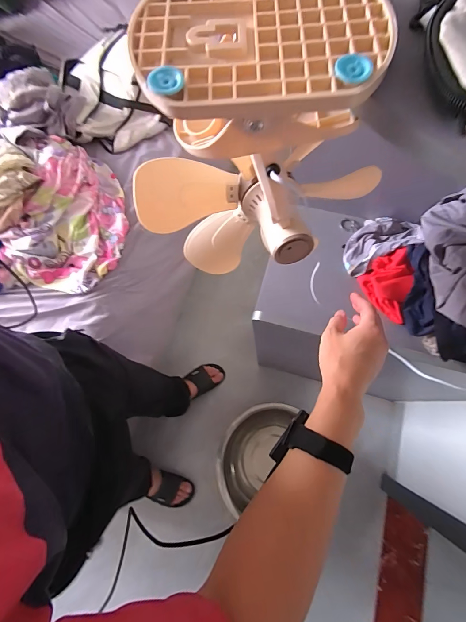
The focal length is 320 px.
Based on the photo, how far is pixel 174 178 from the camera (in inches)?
14.77

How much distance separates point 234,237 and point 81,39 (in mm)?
1265

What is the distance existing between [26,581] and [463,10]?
422mm

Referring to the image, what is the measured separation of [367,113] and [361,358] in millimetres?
271

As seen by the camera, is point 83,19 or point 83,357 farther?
point 83,19

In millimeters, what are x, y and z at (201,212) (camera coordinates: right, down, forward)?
(-39, -131, 409)

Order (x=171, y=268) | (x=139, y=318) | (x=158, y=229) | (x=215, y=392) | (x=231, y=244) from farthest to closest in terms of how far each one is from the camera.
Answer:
(x=215, y=392), (x=171, y=268), (x=139, y=318), (x=231, y=244), (x=158, y=229)

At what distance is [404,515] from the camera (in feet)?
3.629

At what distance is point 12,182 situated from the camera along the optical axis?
0.813m

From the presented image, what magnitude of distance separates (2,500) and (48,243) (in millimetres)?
784

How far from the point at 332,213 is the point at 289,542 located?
1.862ft

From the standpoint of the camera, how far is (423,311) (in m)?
0.532

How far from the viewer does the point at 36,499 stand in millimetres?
283

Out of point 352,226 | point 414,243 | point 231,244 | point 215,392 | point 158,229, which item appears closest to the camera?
point 158,229

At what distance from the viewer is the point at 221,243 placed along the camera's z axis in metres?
0.480

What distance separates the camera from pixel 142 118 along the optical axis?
0.981m

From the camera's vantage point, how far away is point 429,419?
35.80 inches

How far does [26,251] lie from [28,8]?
1.030 meters

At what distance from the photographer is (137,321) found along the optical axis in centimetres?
92.3

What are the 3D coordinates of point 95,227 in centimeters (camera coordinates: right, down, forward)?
(-37.6, -24.1, 90.1)

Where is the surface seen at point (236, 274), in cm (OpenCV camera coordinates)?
(2.2, -17.1, 138.1)

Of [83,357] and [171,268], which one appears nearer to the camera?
[83,357]

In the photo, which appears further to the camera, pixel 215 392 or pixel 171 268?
pixel 215 392
